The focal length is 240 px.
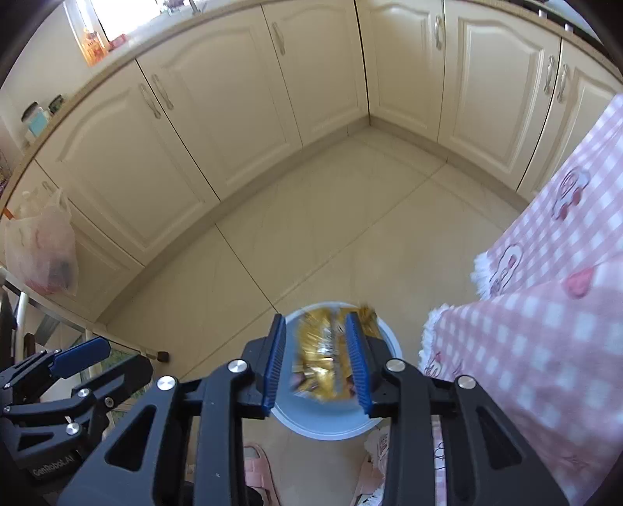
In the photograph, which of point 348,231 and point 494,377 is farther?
point 348,231

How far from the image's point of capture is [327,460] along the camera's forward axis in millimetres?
474

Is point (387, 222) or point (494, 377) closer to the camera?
point (494, 377)

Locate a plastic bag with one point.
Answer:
(39, 249)

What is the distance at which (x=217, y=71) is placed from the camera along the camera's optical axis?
53.9 cm

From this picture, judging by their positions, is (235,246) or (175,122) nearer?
(175,122)

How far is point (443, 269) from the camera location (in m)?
0.680

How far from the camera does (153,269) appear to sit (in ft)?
2.879

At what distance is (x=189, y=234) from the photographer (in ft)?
2.975

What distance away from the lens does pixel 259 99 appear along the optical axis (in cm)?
70.7

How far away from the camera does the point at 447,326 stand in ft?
0.753

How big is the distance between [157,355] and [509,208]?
1.471 m

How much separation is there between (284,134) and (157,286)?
0.833 meters

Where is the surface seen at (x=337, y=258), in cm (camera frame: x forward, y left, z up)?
(77.3, -7.6, 0.6)

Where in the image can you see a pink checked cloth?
[545, 311]

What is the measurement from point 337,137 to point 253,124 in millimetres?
455

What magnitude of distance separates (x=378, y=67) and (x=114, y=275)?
1462mm

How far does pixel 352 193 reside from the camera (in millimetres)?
898

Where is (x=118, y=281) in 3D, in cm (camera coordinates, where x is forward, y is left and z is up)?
(78.0, 84.5, -9.3)

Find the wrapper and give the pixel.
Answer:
(322, 362)
